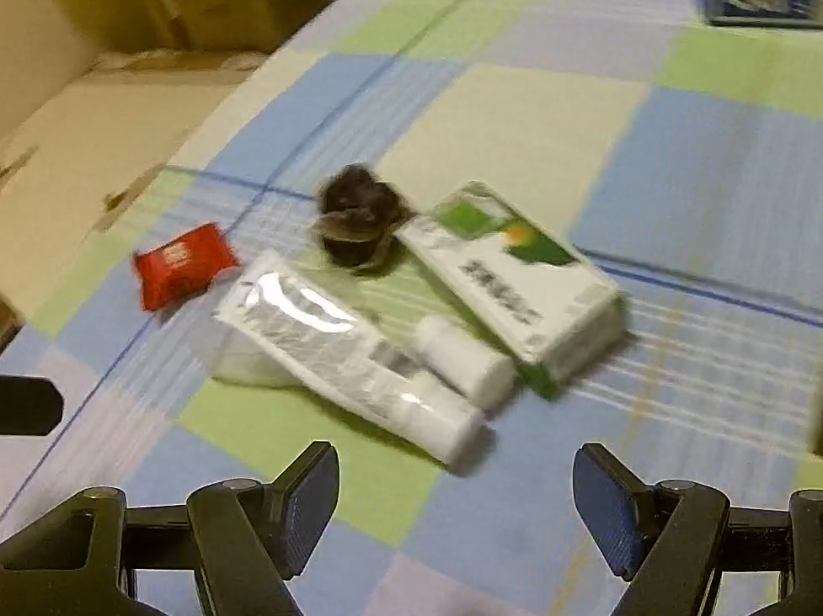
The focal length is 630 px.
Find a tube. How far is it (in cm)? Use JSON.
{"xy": [356, 355], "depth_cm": 27.3}
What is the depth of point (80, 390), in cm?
33.7
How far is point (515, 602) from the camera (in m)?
0.223
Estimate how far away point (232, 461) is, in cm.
28.8
